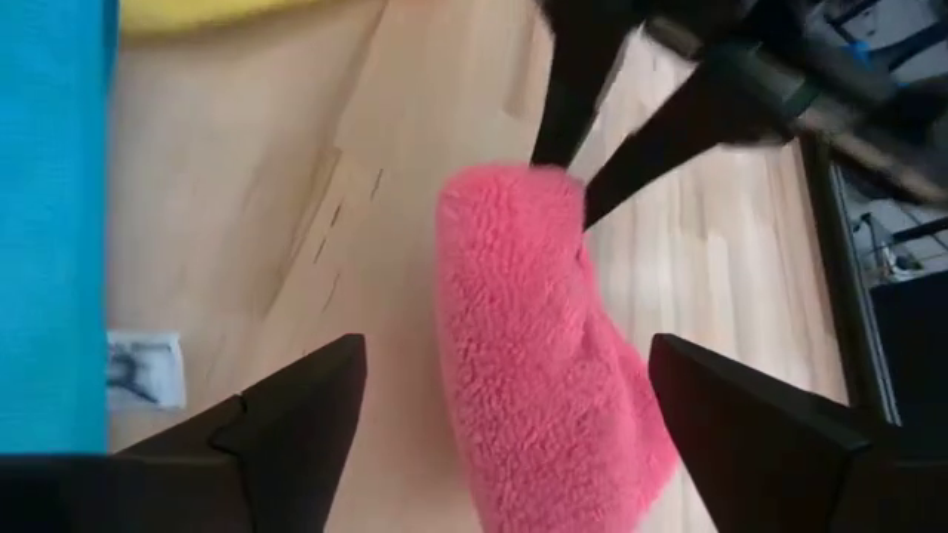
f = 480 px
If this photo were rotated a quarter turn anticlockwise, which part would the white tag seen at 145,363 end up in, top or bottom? Bottom.
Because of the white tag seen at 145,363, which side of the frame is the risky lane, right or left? Left.
